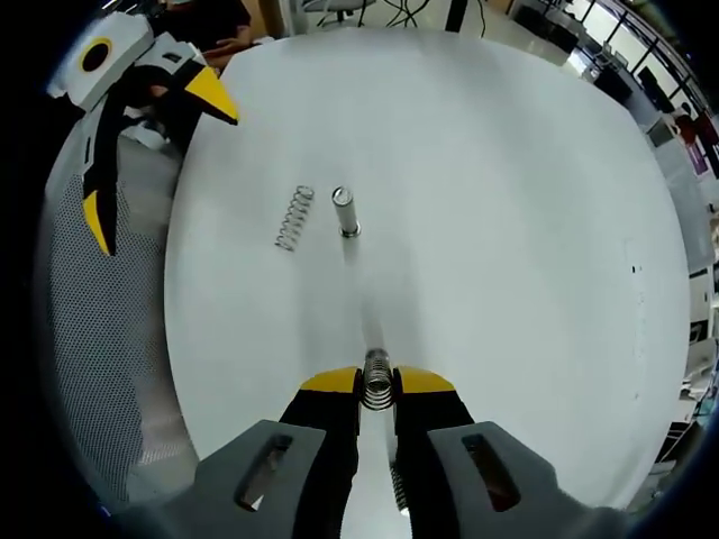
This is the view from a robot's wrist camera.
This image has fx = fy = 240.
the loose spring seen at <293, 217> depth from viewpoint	18.6cm.
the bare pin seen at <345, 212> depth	14.5cm.
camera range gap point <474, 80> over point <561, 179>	3.2cm.
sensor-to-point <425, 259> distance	17.8cm.
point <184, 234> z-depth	18.4cm.
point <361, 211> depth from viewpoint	18.6cm.
